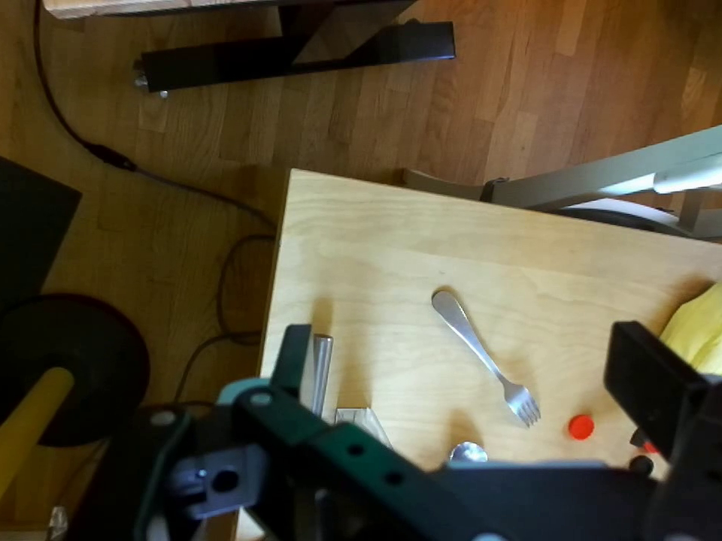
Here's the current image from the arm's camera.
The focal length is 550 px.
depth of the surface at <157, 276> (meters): 1.29
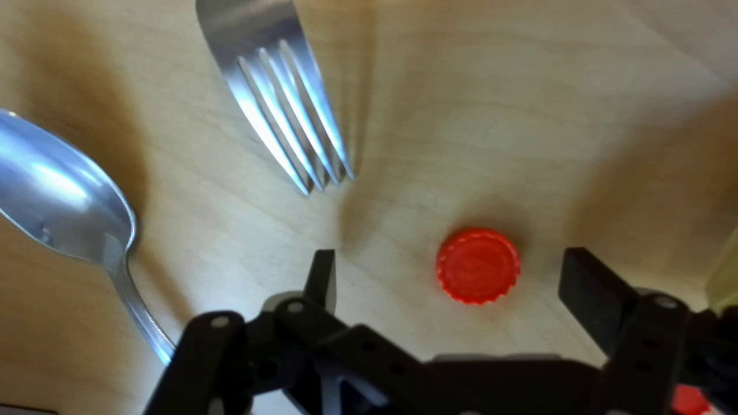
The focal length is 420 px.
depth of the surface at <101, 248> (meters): 0.16
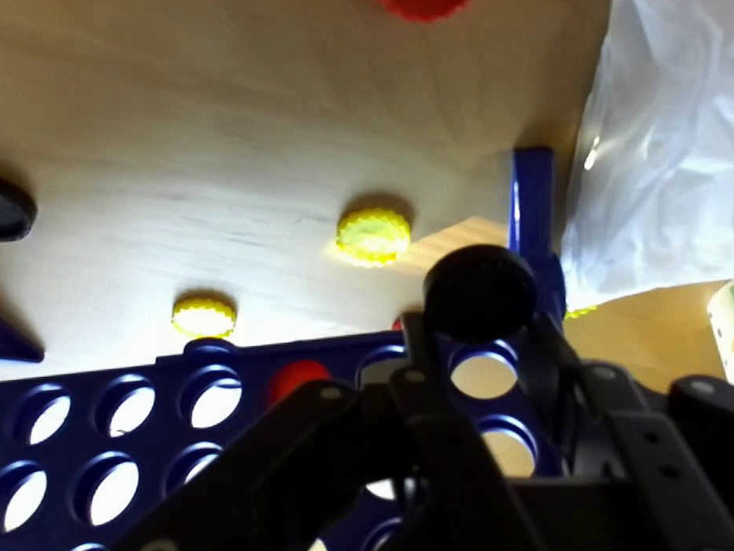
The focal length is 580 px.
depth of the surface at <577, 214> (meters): 0.23
